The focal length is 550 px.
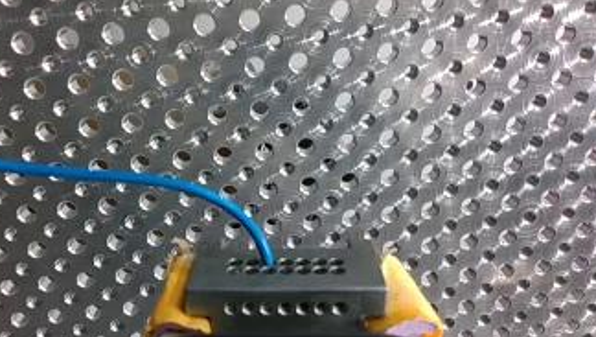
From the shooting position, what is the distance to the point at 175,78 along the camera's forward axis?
0.25 m

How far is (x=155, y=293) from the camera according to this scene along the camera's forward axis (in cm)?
28.9

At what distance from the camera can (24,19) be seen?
240mm

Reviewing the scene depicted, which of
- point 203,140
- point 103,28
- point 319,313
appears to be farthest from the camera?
point 203,140

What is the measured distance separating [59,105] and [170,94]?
52mm

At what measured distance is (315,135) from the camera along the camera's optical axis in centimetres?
26.6

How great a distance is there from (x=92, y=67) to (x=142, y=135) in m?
0.04

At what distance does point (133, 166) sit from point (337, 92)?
10.4cm

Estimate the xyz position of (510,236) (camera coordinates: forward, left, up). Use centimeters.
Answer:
(29.4, -11.1, -3.6)

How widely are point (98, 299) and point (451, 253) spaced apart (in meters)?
0.19

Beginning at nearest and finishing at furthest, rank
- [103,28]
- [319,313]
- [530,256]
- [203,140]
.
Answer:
1. [319,313]
2. [103,28]
3. [203,140]
4. [530,256]

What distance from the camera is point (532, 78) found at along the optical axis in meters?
0.27

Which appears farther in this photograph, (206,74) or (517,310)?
(517,310)

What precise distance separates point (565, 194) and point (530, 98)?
0.06 m

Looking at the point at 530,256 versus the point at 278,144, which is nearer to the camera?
the point at 278,144

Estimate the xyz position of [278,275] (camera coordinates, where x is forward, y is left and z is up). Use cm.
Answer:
(11.5, 0.4, -2.2)

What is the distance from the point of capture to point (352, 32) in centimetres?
25.2

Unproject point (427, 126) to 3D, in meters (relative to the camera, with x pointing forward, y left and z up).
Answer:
(0.269, -0.062, 0.020)

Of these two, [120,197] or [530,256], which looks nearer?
[120,197]

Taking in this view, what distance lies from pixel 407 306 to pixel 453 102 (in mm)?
171

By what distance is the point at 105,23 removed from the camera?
243mm

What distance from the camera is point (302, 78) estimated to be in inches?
10.11

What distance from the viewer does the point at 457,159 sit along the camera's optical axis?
27.6 centimetres
